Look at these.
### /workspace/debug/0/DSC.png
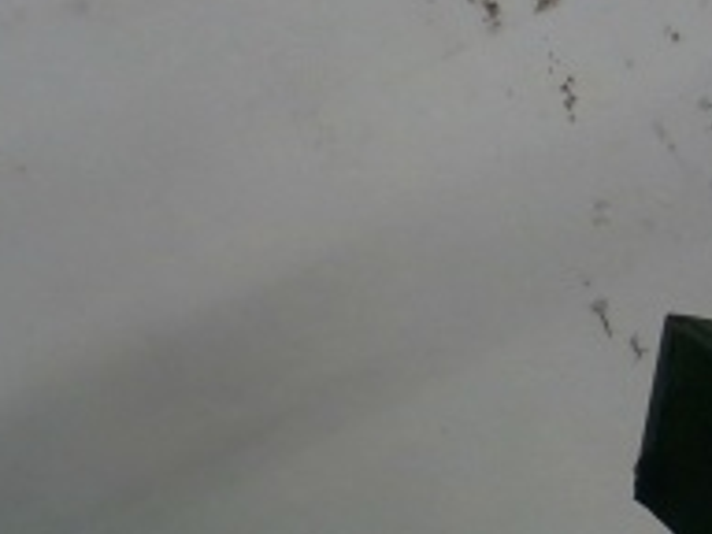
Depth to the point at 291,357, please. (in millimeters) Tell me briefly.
Somewhere near 153 millimetres.
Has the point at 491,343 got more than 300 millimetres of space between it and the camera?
nope
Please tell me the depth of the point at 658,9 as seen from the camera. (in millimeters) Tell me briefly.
Maybe 181 millimetres.
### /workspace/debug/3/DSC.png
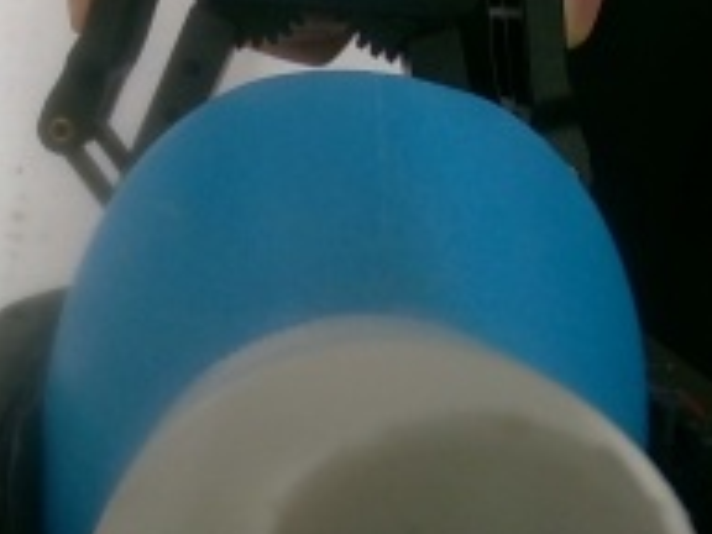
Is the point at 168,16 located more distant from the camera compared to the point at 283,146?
yep
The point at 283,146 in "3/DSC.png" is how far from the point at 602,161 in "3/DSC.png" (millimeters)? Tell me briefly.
439 millimetres or so.
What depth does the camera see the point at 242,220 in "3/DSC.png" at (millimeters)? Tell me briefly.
The camera is 77 millimetres from the point at 242,220 in "3/DSC.png".
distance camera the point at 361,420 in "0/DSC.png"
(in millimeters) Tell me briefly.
Close to 157 millimetres.
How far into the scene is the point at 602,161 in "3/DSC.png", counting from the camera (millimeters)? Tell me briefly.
I'd estimate 493 millimetres.
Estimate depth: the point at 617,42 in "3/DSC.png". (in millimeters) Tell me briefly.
The camera is 497 millimetres from the point at 617,42 in "3/DSC.png".
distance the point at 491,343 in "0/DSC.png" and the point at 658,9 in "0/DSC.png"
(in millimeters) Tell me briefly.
Roughly 79 millimetres.
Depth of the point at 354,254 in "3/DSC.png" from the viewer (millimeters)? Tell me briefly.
That's 74 millimetres.
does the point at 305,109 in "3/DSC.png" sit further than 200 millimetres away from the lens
nope
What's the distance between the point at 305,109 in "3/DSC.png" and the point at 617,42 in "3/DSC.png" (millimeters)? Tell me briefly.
Roughly 454 millimetres.
